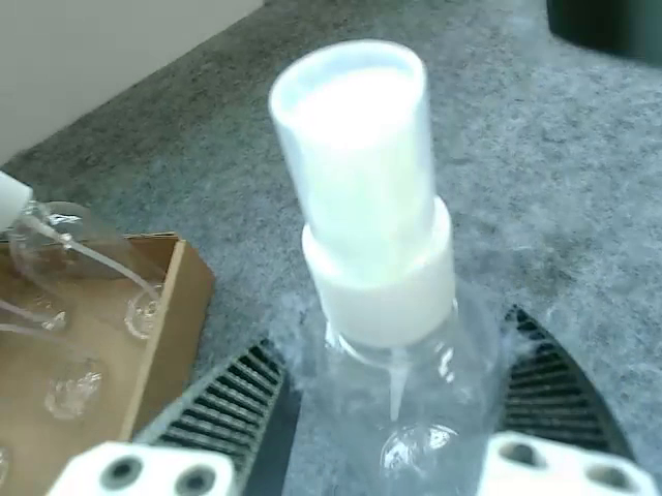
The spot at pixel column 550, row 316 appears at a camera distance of 232 mm.
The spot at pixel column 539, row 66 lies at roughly 321 mm from the camera.
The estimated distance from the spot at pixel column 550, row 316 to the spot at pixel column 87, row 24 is 396 mm.
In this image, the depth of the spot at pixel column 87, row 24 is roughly 374 mm.
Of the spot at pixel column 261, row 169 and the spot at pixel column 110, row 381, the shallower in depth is the spot at pixel column 110, row 381.
